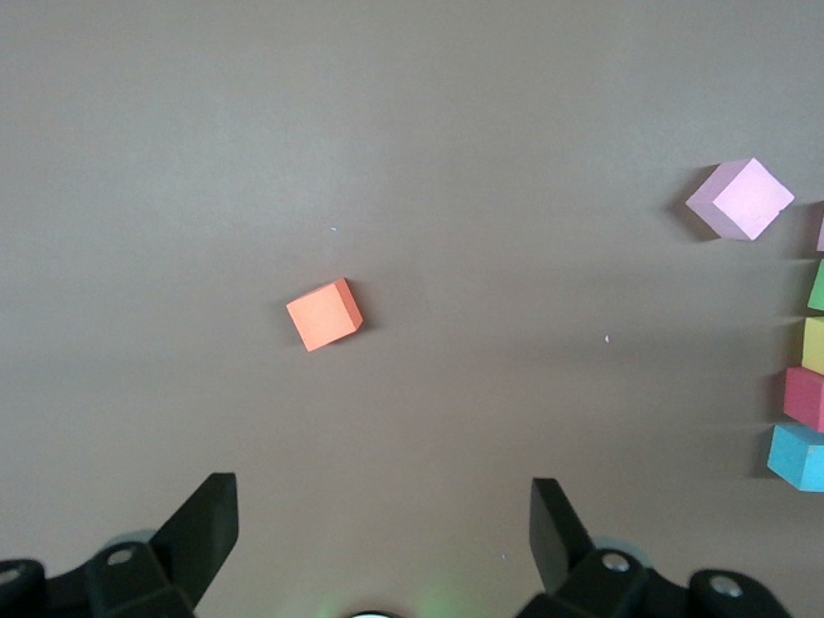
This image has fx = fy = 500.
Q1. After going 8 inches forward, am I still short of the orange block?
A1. yes

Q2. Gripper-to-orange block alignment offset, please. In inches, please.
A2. 3.7 inches to the left and 1.0 inches up

